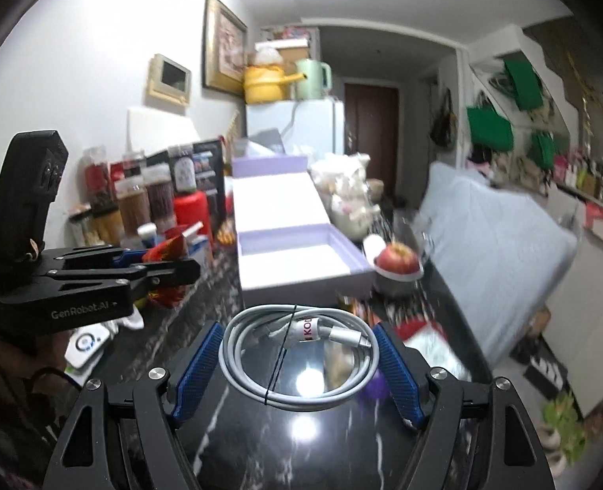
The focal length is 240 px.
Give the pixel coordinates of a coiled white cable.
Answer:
(299,363)

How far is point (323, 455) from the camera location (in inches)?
6.75

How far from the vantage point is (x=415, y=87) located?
273.2cm

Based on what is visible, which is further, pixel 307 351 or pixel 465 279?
pixel 465 279

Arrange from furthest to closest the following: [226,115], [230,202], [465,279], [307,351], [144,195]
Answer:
[226,115]
[230,202]
[465,279]
[144,195]
[307,351]

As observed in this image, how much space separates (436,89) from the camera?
2.226 meters

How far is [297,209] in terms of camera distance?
1.954 feet

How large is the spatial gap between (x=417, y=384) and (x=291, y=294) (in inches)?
12.05

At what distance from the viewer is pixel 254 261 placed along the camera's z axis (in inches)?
20.56

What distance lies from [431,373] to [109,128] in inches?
27.59

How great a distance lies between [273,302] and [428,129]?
3.284 metres

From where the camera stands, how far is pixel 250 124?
3.774ft

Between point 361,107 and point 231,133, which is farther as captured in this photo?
point 361,107

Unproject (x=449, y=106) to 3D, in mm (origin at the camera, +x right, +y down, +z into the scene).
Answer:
(1400, -1337, 1718)

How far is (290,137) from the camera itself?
1163 millimetres

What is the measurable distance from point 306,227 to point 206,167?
303 millimetres

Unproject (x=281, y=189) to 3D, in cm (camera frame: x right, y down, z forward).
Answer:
(-5.3, -14.8, 64.1)

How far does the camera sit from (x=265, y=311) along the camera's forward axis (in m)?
0.113
